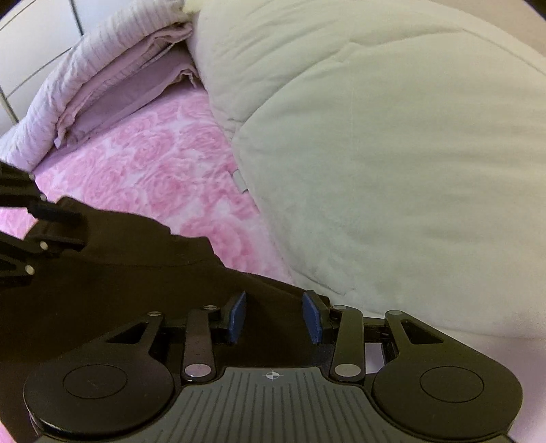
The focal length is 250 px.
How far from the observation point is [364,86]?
117mm

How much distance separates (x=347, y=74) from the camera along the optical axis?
0.12 meters

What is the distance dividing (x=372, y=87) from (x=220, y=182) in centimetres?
30.6

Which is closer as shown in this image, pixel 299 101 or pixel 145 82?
pixel 299 101

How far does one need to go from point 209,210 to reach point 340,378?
0.34m

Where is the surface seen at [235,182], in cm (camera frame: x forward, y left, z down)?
(38.5, 4.8, -7.6)

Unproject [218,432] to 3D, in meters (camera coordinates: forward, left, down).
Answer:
(0.037, 0.009, 0.040)

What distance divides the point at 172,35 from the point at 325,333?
0.67m

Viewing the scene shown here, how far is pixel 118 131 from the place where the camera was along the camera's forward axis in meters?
0.51

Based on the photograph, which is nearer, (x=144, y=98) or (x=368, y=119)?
(x=368, y=119)

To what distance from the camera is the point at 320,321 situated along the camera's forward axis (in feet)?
0.32

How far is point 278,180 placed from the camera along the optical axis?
205 mm

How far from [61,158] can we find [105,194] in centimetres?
30.4

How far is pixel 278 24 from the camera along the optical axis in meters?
0.17

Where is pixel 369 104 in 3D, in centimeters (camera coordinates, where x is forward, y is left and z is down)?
(11.6, -5.6, -6.9)

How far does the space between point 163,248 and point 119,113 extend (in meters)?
0.56

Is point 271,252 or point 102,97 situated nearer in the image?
point 271,252

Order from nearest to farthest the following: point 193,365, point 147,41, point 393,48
point 193,365
point 393,48
point 147,41

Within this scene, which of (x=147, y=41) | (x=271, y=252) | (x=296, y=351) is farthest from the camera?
(x=147, y=41)

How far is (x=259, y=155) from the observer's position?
22.4 centimetres

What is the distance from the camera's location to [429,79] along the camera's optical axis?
0.09 meters

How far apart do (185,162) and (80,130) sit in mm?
391

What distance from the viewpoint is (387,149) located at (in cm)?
11.3
